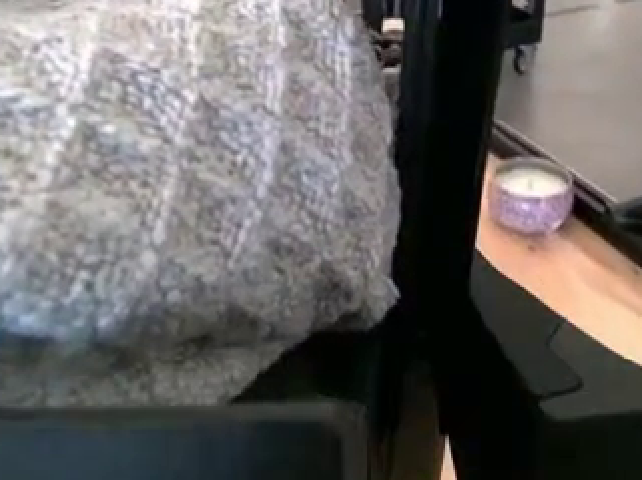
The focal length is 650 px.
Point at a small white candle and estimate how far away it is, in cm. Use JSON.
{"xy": [527, 182], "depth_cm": 49.8}
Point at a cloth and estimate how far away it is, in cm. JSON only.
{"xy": [58, 182], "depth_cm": 5.1}
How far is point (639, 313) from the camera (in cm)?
41.0
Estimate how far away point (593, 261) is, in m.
0.455
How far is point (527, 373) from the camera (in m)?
0.063
